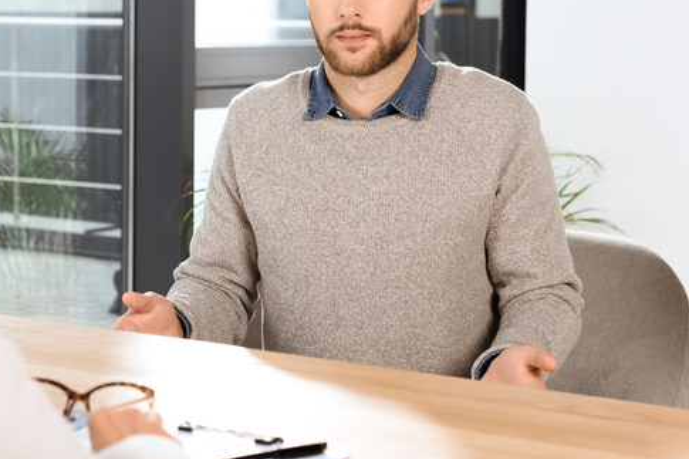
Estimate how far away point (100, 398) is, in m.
1.54
